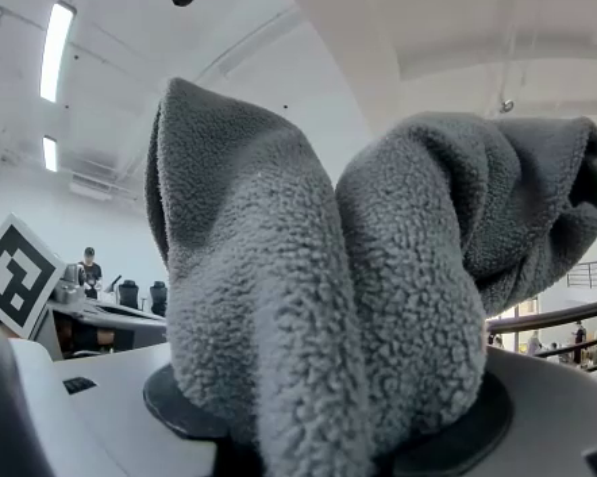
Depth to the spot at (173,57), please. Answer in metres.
1.458 m
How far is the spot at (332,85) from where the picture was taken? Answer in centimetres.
202.0 cm
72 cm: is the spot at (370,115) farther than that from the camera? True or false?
true
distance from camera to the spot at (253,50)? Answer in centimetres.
149.1 cm
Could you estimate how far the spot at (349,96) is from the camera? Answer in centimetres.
217.7 cm
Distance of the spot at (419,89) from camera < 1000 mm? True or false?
false
